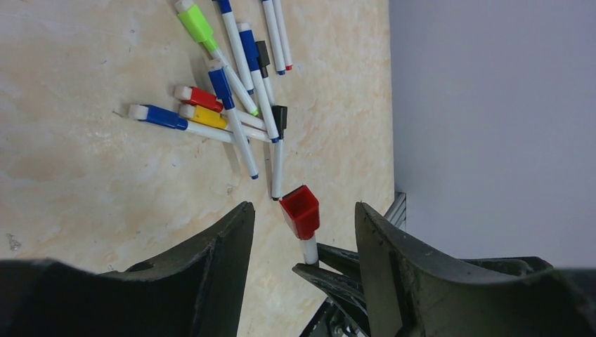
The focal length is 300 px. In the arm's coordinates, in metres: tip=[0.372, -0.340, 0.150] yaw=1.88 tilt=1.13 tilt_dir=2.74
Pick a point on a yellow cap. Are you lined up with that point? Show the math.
Yellow cap: pixel (207, 117)
Going straight down, the gripper lands at: (157, 181)
Offset right in the image ≈ 0.037 m
Offset up in the image ≈ 0.049 m
Image right, in the arm's axes = (cos(yaw), sin(yaw)) = (cos(1.88), sin(1.88)) = (-0.304, 0.953)
Image up, in the arm's axes = (-sin(yaw), cos(yaw)) = (-0.953, -0.304)
Move = offset right × image right + offset up × image up = 0.037 × (-0.304, 0.953) + 0.049 × (-0.953, -0.304) = (-0.058, 0.020) m
Target = tip + move = (0.372, -0.340) + (-0.058, 0.020) = (0.314, -0.320) m
Length of the move = √((-0.058)² + 0.020²) = 0.061 m
Lined up (within 0.02 m)? 0.061 ≥ 0.02, so no
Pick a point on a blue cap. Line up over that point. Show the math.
Blue cap: pixel (162, 117)
Going straight down, the gripper lands at: (157, 181)
Offset right in the image ≈ -0.003 m
Offset up in the image ≈ 0.047 m
Image right, in the arm's axes = (cos(yaw), sin(yaw)) = (cos(1.88), sin(1.88)) = (-0.304, 0.953)
Image up, in the arm's axes = (-sin(yaw), cos(yaw)) = (-0.953, -0.304)
Move = offset right × image right + offset up × image up = -0.003 × (-0.304, 0.953) + 0.047 × (-0.953, -0.304) = (-0.044, -0.017) m
Target = tip + move = (0.372, -0.340) + (-0.044, -0.017) = (0.328, -0.357) m
Length of the move = √((-0.044)² + (-0.017)²) = 0.047 m
Lined up before the move (within 0.02 m)? 0.047 ≥ 0.02, so no
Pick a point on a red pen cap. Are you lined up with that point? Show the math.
Red pen cap: pixel (299, 203)
Going straight down, the gripper lands at: (157, 181)
Offset right in the image ≈ -0.019 m (measured parallel to the ground, though from here the point appears right of the landing spot)
Offset up in the image ≈ 0.008 m (measured parallel to the ground, though from here the point appears below the landing spot)
Image right, in the arm's axes = (cos(yaw), sin(yaw)) = (cos(1.88), sin(1.88)) = (-0.304, 0.953)
Image up, in the arm's axes = (-sin(yaw), cos(yaw)) = (-0.953, -0.304)
Move = offset right × image right + offset up × image up = -0.019 × (-0.304, 0.953) + 0.008 × (-0.953, -0.304) = (-0.002, -0.021) m
Target = tip + move = (0.372, -0.340) + (-0.002, -0.021) = (0.370, -0.361) m
Length of the move = √((-0.002)² + (-0.021)²) = 0.021 m
Lined up (within 0.02 m)? 0.021 ≥ 0.02, so no
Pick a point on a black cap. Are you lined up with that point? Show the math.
Black cap: pixel (278, 109)
Going straight down, the gripper lands at: (157, 181)
Offset right in the image ≈ 0.118 m
Offset up in the image ≈ 0.061 m
Image right, in the arm's axes = (cos(yaw), sin(yaw)) = (cos(1.88), sin(1.88)) = (-0.304, 0.953)
Image up, in the arm's axes = (-sin(yaw), cos(yaw)) = (-0.953, -0.304)
Move = offset right × image right + offset up × image up = 0.118 × (-0.304, 0.953) + 0.061 × (-0.953, -0.304) = (-0.094, 0.094) m
Target = tip + move = (0.372, -0.340) + (-0.094, 0.094) = (0.278, -0.246) m
Length of the move = √((-0.094)² + 0.094²) = 0.133 m
Lined up (within 0.02 m)? 0.133 ≥ 0.02, so no
